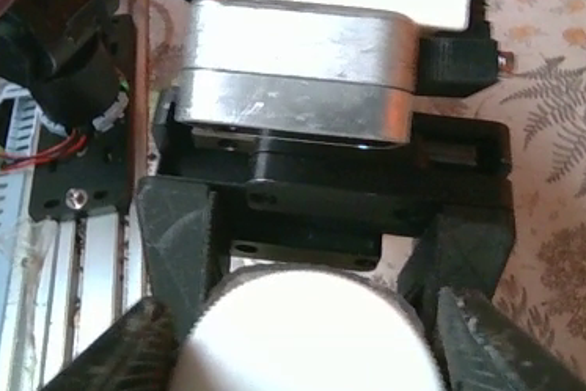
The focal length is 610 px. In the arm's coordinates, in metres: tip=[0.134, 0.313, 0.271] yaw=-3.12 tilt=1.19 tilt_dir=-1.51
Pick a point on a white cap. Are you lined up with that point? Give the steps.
White cap: pixel (308, 371)
Spot straight below the gripper: (308, 321)
Gap right in the picture ~ 0.001 m
Gap up in the picture ~ -0.011 m
Picture right, in the arm's axes = (cos(yaw), sin(yaw)) = (cos(-3.12), sin(-3.12)) = (-1.000, -0.022)
Picture up, in the arm's axes = (-sin(yaw), cos(yaw)) = (0.022, -1.000)
Move = gap right * picture right + gap up * picture up = 0.001 * (-1.000, -0.022) + (-0.011) * (0.022, -1.000) = (-0.001, 0.011) m
Target = tip + move = (0.134, 0.313) + (-0.001, 0.011) = (0.133, 0.324) m
Distance to move = sqrt((-0.001)**2 + 0.011**2) = 0.011 m
Lined up (within 0.02 m)? 0.011 < 0.02, so yes
